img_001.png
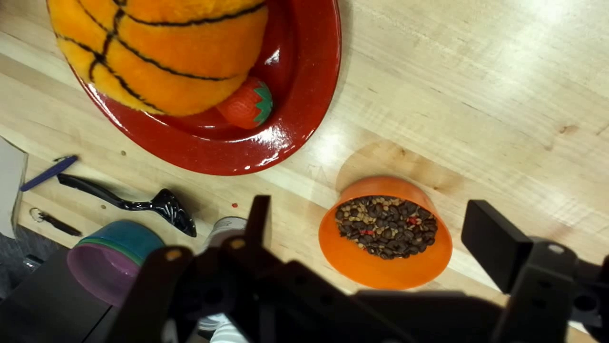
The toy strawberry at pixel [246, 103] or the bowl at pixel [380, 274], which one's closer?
the toy strawberry

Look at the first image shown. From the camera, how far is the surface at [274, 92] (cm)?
29.8 cm

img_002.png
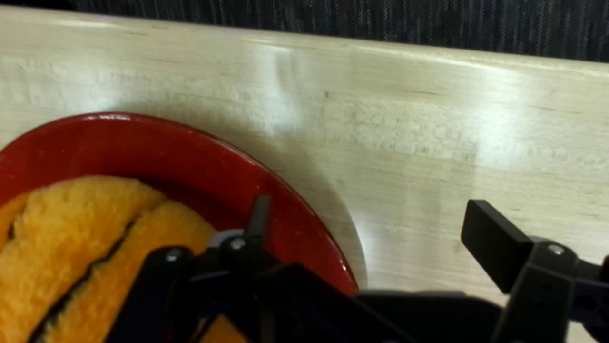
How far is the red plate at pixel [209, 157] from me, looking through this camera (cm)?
17.6 cm

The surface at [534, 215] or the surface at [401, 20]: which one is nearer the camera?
the surface at [534, 215]

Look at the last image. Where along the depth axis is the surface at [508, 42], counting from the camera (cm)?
99.6 cm

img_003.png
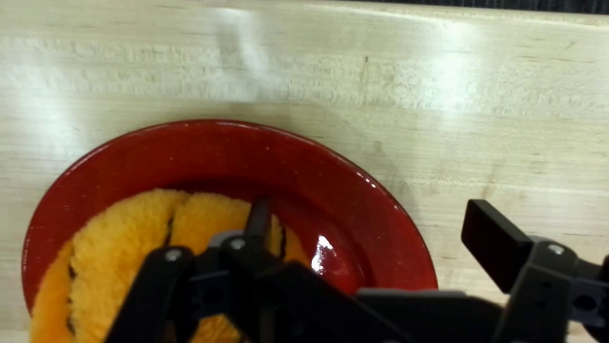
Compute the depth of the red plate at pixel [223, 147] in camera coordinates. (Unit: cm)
18.3 cm

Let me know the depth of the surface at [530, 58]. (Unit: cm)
18.1 cm

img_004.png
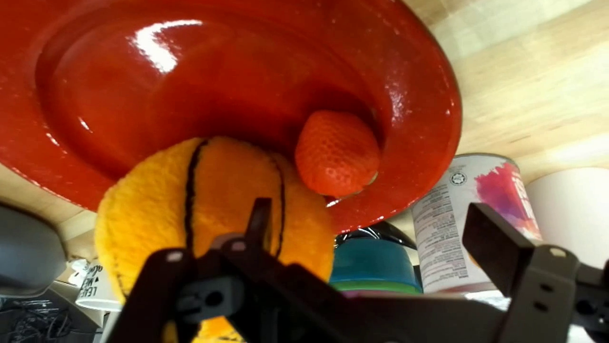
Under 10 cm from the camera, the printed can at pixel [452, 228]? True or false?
false

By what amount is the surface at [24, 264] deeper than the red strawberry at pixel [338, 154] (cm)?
15.5 cm

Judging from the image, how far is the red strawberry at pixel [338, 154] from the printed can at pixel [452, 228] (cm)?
9.1 cm

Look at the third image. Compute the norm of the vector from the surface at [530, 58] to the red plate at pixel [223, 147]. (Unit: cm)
16.6 cm

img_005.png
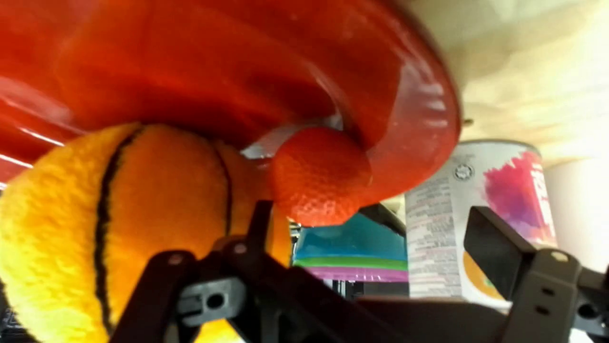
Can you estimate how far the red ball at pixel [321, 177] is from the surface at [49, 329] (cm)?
10.9 cm

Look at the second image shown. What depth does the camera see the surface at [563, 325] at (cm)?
7.7 cm

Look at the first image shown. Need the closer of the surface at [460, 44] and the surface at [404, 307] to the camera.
the surface at [404, 307]

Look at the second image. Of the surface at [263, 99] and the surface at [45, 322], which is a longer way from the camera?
the surface at [263, 99]

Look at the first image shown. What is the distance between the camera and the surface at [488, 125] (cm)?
28.3 cm

